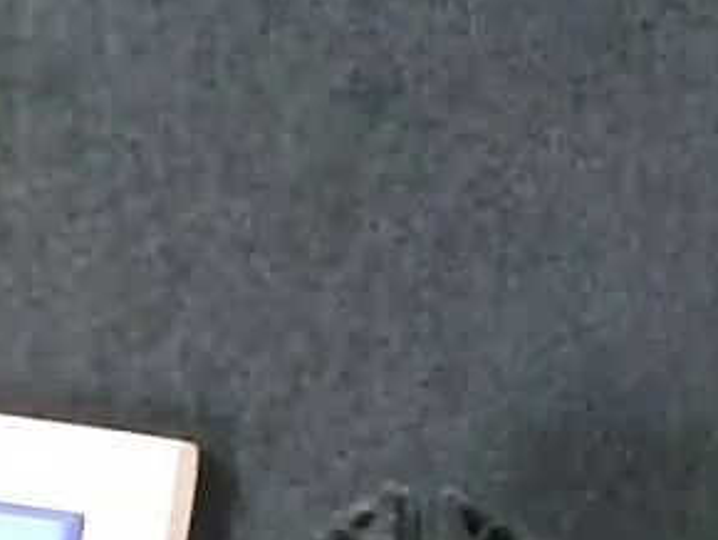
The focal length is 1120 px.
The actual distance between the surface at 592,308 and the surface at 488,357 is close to 0.6 in.
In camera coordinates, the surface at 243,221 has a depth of 6.1 in.
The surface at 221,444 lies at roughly 5.9 in from the camera.
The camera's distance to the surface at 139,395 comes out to 6.0 in.
